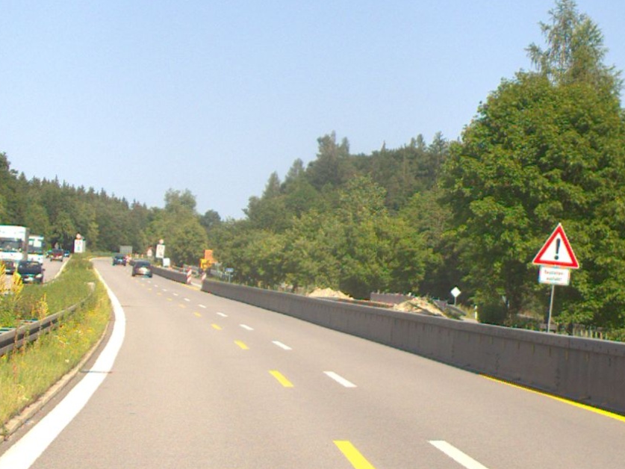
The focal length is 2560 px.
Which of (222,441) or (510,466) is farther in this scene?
(222,441)

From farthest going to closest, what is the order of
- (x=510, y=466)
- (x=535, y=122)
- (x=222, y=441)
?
(x=535, y=122), (x=222, y=441), (x=510, y=466)

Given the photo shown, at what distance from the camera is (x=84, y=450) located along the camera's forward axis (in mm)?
22159

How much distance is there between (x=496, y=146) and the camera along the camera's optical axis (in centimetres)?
7984

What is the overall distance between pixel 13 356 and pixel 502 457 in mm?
11420

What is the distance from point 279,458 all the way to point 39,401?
5.13 meters

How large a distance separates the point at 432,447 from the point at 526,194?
185 ft

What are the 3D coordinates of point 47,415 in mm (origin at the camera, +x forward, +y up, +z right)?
(26432, -1861, -2747)

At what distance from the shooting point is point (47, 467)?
19994 mm

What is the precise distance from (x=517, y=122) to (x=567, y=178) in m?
3.39

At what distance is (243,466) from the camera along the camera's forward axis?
20.3 m

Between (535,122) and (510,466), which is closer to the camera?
(510,466)

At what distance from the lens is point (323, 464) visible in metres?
20.7

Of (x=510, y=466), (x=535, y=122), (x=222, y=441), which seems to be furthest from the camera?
(x=535, y=122)

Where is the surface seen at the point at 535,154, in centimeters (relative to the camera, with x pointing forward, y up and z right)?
(7827, 240, 677)

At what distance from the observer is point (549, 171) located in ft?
256

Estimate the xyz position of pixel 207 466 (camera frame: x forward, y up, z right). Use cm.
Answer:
(2030, -183, -83)

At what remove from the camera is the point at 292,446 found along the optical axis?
907 inches

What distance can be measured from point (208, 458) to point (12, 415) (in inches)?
113

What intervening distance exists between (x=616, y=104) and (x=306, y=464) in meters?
58.8

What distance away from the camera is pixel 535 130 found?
79069mm

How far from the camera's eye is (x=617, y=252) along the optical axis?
3084 inches

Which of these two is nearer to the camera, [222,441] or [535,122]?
[222,441]
